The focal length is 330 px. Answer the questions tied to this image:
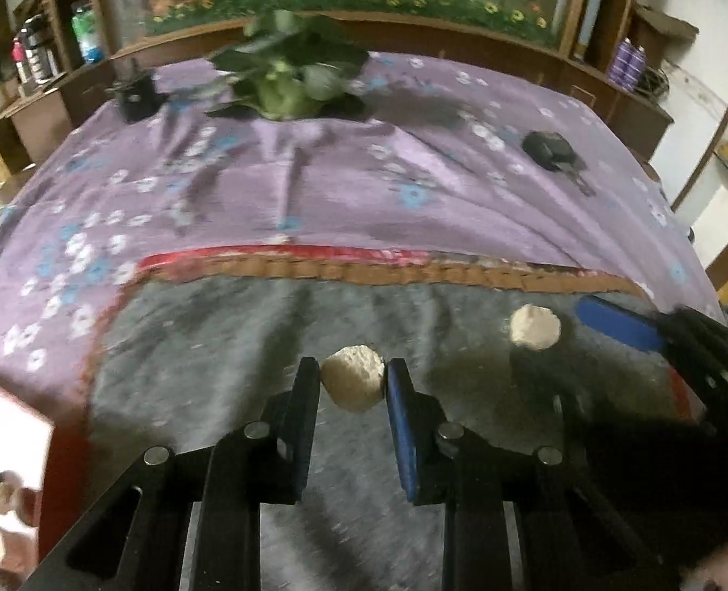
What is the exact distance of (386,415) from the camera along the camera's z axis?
0.150 metres

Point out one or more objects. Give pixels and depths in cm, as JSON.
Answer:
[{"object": "small black box", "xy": [136, 95], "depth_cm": 29.2}, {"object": "purple flowered cloth", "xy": [301, 192], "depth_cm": 23.4}, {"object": "grey mat", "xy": [225, 359], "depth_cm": 15.6}, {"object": "pale round fruit", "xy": [354, 384], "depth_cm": 12.0}, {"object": "leafy green vegetable", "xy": [284, 79], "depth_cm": 25.6}]

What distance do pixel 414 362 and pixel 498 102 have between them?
0.405 metres

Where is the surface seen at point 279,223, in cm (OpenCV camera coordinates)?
(-5.7, -4.9, 21.6)

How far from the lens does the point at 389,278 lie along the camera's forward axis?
187 mm

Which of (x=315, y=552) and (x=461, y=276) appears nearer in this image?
(x=315, y=552)

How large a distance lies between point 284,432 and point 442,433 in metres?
0.040

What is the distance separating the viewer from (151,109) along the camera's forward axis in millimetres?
318

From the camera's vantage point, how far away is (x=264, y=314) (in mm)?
169

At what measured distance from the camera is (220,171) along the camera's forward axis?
0.250 m

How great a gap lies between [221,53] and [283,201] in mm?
175

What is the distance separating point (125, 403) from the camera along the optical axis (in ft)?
0.447

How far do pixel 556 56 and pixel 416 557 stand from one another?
148.5 centimetres

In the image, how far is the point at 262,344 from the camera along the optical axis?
0.524ft

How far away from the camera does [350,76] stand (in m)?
0.239

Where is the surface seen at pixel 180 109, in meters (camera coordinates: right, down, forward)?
(-0.229, -0.234, 0.323)

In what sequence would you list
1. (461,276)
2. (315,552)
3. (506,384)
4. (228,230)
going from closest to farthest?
(315,552), (506,384), (461,276), (228,230)

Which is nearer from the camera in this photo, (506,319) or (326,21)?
(506,319)
